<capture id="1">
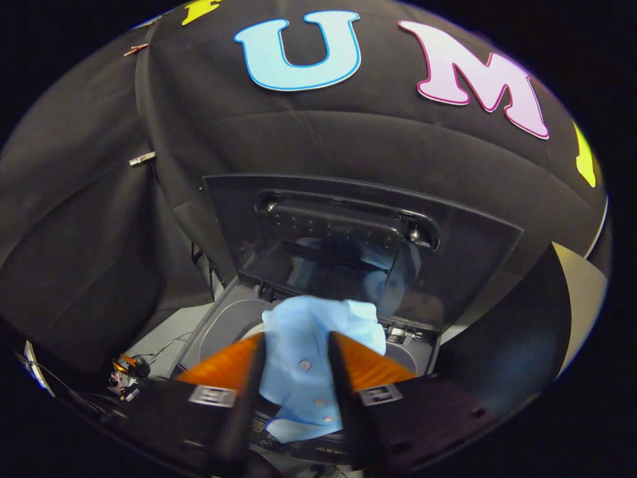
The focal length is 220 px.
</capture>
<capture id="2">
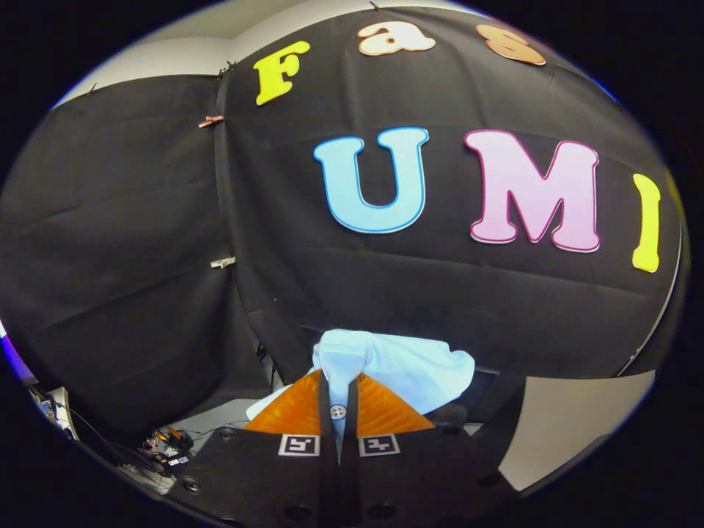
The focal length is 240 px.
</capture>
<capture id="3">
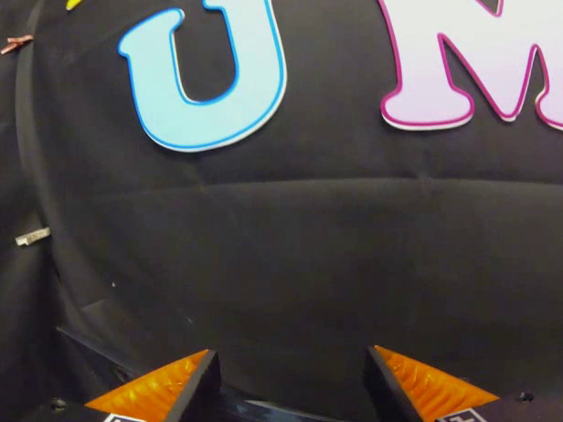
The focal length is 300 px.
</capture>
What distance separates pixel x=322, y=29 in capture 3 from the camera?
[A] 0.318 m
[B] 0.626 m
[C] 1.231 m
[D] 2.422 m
[A] 0.318 m
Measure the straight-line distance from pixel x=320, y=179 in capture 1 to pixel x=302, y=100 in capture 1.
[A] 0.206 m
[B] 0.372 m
[B] 0.372 m
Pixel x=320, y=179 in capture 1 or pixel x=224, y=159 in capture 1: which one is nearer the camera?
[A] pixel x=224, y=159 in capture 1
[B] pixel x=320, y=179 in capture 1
[B] pixel x=320, y=179 in capture 1
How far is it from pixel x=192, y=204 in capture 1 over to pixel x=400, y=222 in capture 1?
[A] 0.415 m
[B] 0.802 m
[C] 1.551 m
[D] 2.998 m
[B] 0.802 m
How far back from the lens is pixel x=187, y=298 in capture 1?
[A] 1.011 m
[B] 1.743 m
[A] 1.011 m
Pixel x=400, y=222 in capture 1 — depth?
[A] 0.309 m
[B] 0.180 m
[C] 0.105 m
[B] 0.180 m
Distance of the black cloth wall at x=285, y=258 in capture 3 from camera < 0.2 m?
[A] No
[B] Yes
[A] No
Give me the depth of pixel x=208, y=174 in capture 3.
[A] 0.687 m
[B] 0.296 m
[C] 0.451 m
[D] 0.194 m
[C] 0.451 m
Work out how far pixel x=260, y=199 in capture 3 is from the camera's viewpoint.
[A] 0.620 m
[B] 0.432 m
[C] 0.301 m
[B] 0.432 m
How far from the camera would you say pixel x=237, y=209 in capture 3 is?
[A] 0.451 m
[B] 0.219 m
[A] 0.451 m
